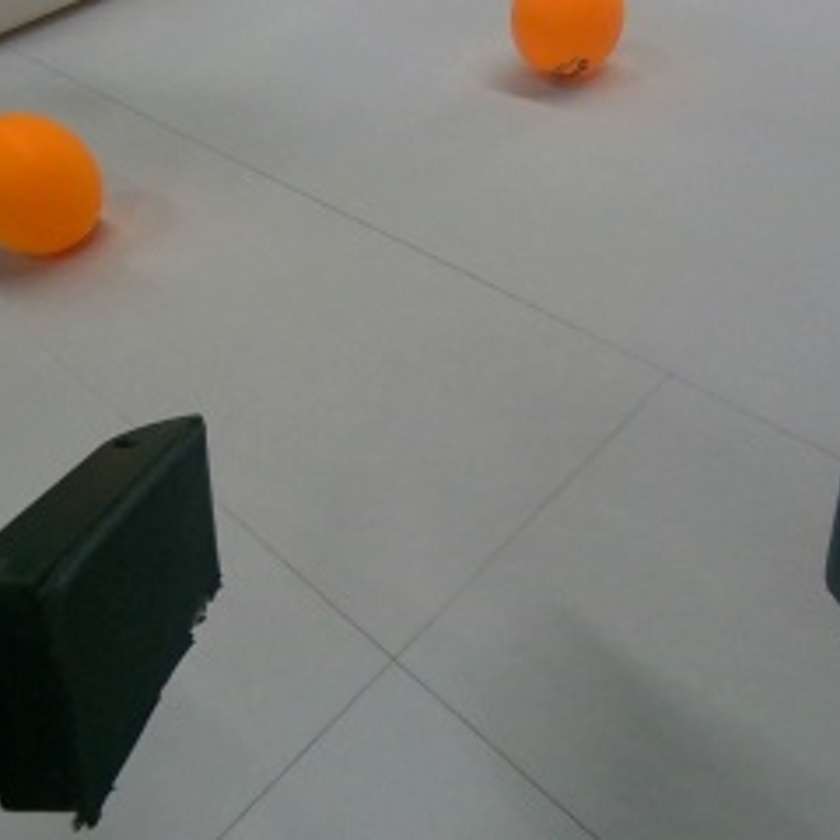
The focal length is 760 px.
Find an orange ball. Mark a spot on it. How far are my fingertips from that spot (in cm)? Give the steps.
Where the fingertips would meet: at (510, 463), depth ~ 11.2 cm
Orange ball: at (26, 173), depth ~ 20.9 cm
Forward = object depth - fingertip depth = 20.9 - 11.2 = 9.7 cm
Right of the fingertips ~ -12.6 cm
Down from the fingertips ~ -7.5 cm
Straight-line distance = sqrt(forward**2 + right**2 + down**2) = sqrt(9.7**2 + (-12.6)**2 + (-7.5)**2) = 17.6 cm
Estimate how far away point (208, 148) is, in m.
0.271
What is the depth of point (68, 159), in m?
0.216
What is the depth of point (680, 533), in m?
0.152
